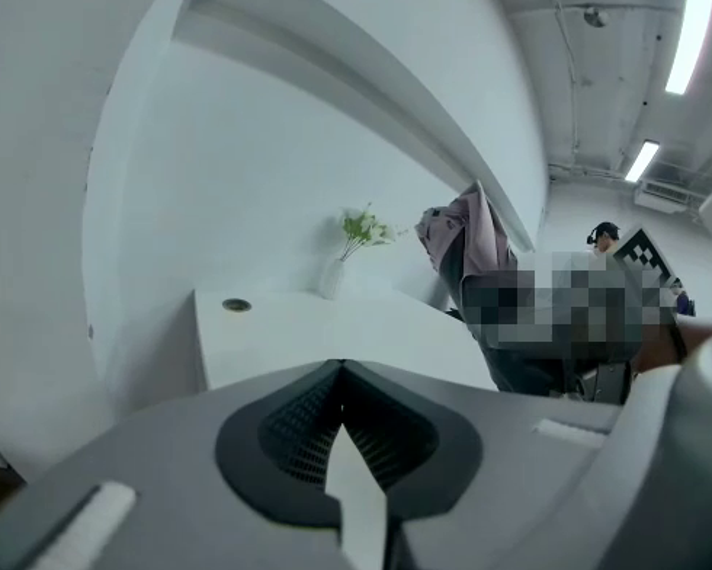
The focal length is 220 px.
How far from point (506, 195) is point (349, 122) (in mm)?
1361

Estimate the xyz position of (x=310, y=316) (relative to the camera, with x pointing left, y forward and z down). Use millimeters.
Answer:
(113, 541, 80)

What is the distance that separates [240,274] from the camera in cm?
52.7

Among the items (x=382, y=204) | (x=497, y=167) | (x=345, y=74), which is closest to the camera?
(x=345, y=74)

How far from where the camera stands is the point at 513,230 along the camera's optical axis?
254.8cm

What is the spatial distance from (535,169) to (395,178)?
257.5 centimetres

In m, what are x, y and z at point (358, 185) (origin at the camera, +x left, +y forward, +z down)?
(-0.010, 0.670, -0.326)

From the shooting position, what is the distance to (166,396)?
0.49 m

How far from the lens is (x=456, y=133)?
73.9 cm

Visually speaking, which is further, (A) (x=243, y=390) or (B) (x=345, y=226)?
(B) (x=345, y=226)

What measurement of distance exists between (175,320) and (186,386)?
0.23m

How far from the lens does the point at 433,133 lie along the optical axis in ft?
2.62

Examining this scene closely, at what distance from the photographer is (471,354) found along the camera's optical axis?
561 millimetres

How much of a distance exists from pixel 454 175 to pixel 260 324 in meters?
1.18

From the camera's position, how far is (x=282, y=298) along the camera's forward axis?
585 mm

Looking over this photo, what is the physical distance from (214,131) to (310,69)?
1.062ft

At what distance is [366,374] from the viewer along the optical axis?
98 mm

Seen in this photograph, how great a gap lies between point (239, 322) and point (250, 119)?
46.6 centimetres

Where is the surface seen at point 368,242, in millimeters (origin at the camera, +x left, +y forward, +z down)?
(-35, 598, -118)

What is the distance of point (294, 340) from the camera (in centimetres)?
41.8

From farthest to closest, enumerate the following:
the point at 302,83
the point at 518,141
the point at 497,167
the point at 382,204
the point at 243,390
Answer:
the point at 518,141 > the point at 497,167 > the point at 382,204 > the point at 302,83 > the point at 243,390

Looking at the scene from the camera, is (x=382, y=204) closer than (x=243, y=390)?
No

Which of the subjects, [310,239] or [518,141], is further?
[518,141]
